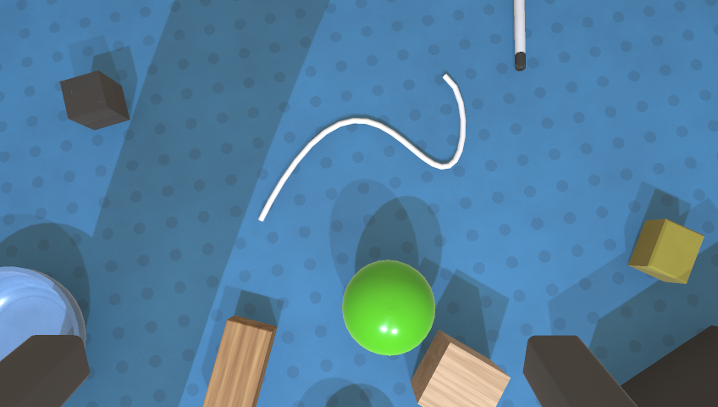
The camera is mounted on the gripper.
Input: The spot at 437,3 is further than the block located at 457,376 by how much? No need to be exact.
Output: About 7 cm.
Input: Range to the spot at 154,300? No need to be exact.
Output: About 29 cm.
Input: How much more distant from the viewpoint is the spot at 676,317 than the ball located at 389,307? No need to be exact.
Output: About 5 cm.
Input: What's the distance between the ball located at 389,307 and the bowl located at 35,309? No need to be exact.
Output: About 24 cm.
Input: Where along the depth axis is the bowl located at 35,309, counting from the camera? No need to be exact.
Output: About 28 cm.
Input: i need the depth for the spot at 610,228
No need to be exact.
Output: About 29 cm.
